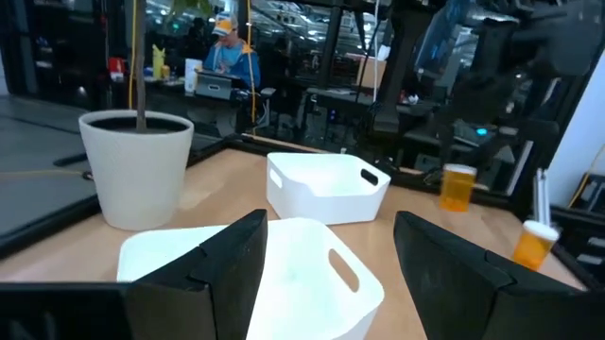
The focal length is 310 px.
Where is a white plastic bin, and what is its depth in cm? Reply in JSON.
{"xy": [309, 196], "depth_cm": 45.9}
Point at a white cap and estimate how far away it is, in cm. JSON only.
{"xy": [544, 231], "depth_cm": 46.4}
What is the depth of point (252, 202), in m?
0.549
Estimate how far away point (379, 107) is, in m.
0.683
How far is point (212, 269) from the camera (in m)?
0.064
